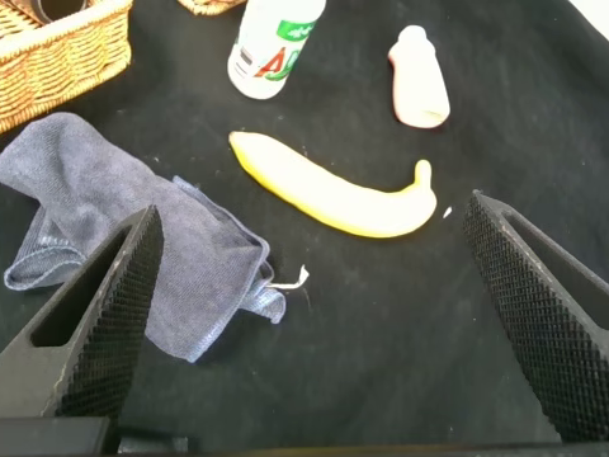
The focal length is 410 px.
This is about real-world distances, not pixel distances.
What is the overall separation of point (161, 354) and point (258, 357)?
0.063m

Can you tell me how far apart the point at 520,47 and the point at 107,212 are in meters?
0.547

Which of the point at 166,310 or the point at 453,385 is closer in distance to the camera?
the point at 166,310

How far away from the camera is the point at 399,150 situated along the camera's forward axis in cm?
39.7

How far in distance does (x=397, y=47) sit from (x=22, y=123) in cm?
34.7

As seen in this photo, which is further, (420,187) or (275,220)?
(420,187)

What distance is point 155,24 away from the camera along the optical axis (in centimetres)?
35.0

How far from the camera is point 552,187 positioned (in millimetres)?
460

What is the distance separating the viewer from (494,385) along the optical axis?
0.335 m

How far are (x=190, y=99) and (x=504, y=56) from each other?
0.403 metres

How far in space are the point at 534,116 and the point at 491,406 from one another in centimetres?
34.4

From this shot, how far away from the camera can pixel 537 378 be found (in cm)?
9.8

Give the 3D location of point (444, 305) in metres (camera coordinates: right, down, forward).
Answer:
(0.116, 0.064, 0.347)

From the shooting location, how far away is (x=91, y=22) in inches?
9.66

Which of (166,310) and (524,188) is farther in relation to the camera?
(524,188)

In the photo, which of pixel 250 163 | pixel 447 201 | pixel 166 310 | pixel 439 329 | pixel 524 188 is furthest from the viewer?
pixel 524 188

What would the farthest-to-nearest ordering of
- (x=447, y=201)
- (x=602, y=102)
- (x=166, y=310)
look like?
1. (x=602, y=102)
2. (x=447, y=201)
3. (x=166, y=310)

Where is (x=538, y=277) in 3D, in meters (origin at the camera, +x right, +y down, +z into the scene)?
(0.053, 0.011, 0.096)

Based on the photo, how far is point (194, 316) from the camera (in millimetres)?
226

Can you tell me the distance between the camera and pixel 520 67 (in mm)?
524

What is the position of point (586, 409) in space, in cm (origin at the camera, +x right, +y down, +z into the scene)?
(5.5, 3.5, 8.3)

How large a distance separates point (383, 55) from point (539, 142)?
208 millimetres

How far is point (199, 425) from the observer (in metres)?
0.244
